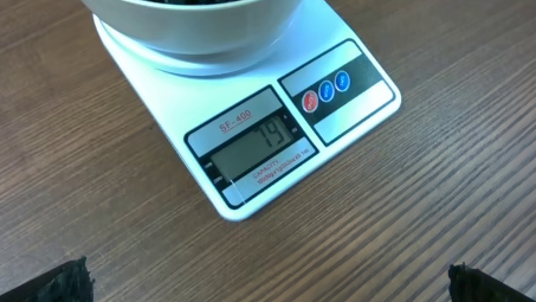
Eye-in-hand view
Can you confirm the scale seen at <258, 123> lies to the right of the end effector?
No

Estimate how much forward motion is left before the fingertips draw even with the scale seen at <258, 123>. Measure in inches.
6.2 in or so.

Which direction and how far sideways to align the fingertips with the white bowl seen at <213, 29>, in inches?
My estimate is 1.2 in to the left.

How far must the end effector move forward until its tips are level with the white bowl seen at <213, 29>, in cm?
Roughly 12.4 cm.

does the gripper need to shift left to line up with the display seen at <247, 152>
Yes

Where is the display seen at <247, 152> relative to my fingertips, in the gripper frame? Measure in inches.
Shift 0.7 in to the left, 1.4 in down and 5.6 in forward.

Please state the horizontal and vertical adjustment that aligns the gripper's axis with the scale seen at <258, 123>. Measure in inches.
Aligning the claw with the scale seen at <258, 123> in the gripper's own frame takes 0.5 in to the left and 0.8 in down.

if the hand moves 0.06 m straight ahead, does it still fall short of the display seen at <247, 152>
Yes

